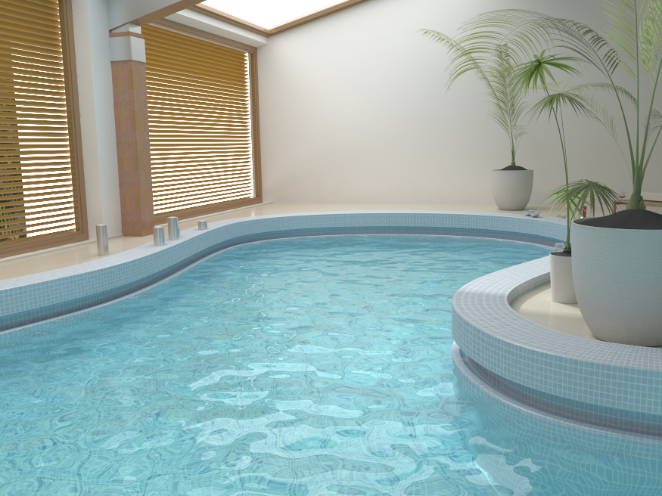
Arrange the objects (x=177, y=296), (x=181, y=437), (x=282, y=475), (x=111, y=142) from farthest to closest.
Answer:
(x=111, y=142), (x=177, y=296), (x=181, y=437), (x=282, y=475)

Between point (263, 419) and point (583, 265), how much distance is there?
187 cm

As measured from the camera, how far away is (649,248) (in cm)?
337

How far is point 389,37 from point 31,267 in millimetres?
7975

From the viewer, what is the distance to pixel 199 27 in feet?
35.1

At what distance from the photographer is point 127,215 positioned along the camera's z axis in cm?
856

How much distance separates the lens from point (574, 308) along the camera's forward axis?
4441mm

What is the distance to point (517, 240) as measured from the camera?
9.31 metres

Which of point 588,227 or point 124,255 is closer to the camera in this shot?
point 588,227

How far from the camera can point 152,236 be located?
28.1 ft

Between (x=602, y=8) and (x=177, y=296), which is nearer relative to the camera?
(x=177, y=296)

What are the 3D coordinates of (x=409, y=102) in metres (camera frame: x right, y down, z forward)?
(1.43, -2.64, 12.17)

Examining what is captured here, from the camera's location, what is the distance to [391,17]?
12043 mm

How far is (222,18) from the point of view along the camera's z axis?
10910 mm

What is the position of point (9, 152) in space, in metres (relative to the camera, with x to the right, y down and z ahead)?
(-3.56, -1.06, 7.38)

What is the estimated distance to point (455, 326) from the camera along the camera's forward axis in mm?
4132

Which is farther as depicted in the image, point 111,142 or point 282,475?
point 111,142

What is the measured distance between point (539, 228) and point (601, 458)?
6225mm

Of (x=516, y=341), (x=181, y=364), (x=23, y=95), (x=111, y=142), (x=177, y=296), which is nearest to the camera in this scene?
(x=516, y=341)

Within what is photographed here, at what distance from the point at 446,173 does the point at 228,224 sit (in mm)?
4785

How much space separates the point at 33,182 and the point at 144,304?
2859 millimetres

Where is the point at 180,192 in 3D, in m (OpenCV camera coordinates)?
(-2.44, -0.90, 10.83)

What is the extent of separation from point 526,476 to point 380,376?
4.32ft
